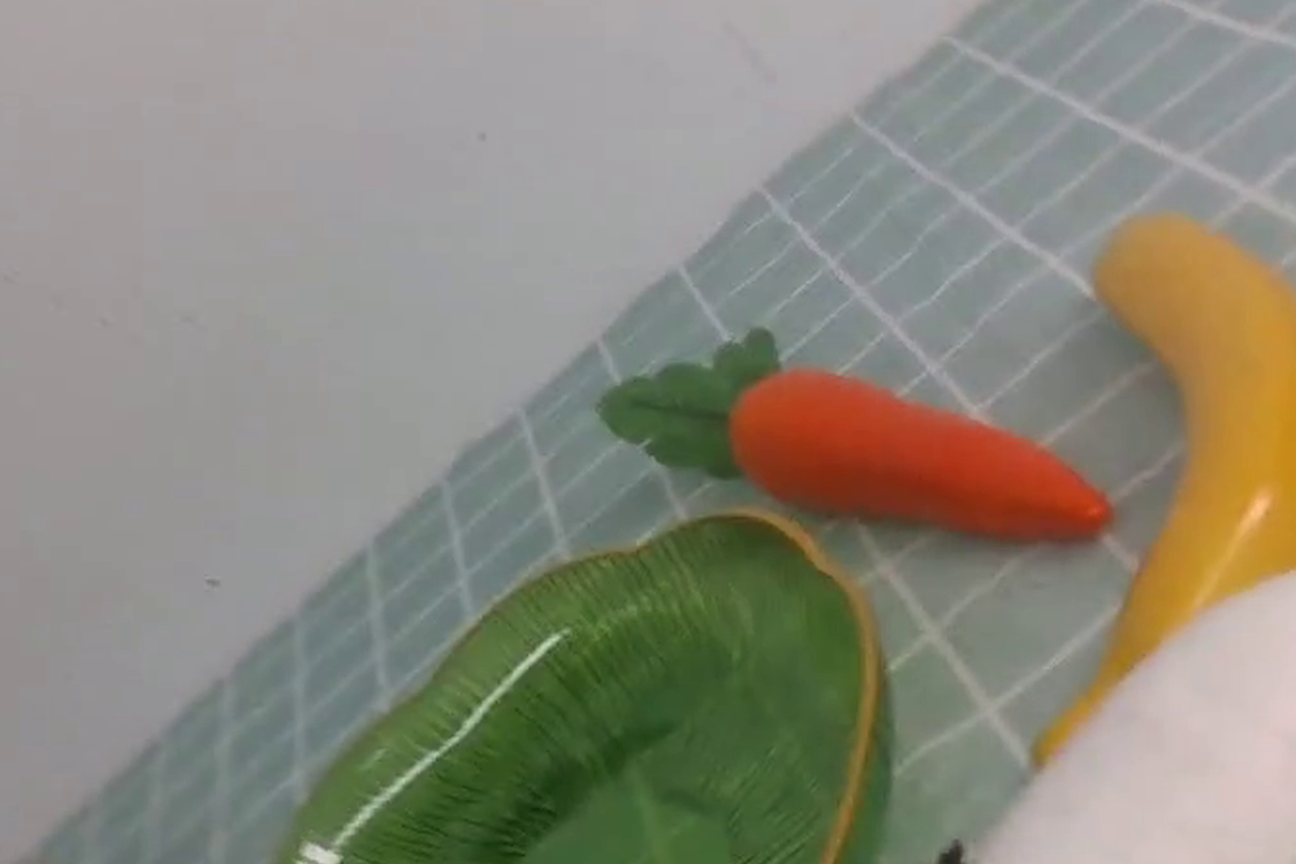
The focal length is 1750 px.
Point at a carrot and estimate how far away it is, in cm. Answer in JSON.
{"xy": [853, 452], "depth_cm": 47.3}
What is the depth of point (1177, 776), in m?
0.29
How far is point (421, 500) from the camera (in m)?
0.78
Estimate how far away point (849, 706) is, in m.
0.42
